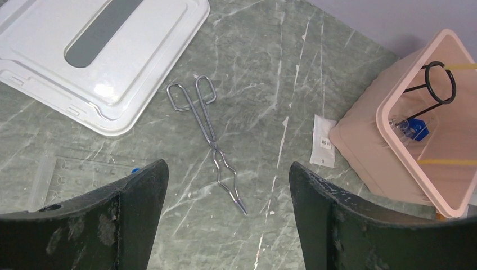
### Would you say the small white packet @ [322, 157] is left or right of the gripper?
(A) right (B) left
A

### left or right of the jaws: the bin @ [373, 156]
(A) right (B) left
A

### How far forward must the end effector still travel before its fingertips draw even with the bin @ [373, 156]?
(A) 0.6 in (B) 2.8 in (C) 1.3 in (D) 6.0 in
D

